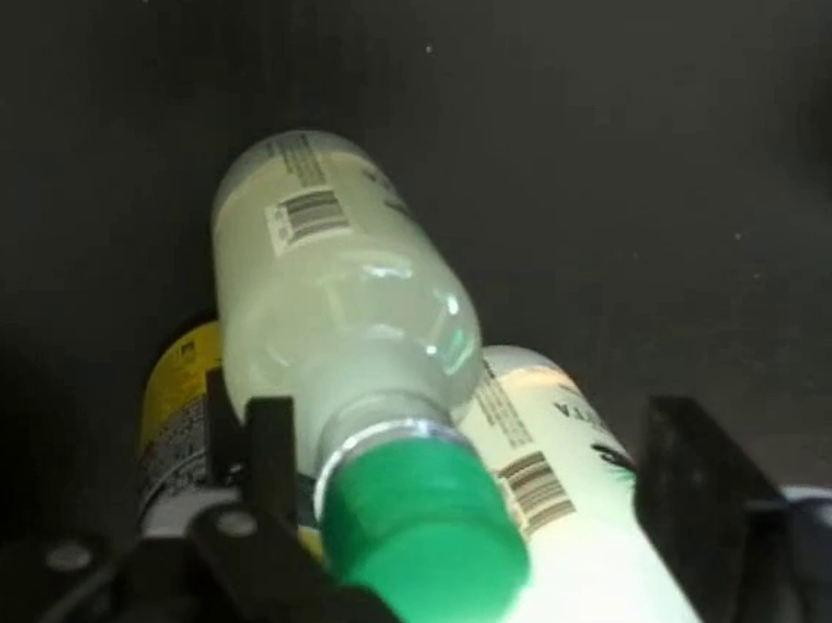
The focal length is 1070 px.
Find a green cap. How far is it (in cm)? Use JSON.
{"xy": [421, 537], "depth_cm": 13.5}
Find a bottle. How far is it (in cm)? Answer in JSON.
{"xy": [342, 303], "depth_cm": 18.2}
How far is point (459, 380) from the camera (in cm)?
18.0
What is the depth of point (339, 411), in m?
0.17
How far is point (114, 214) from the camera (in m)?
0.28
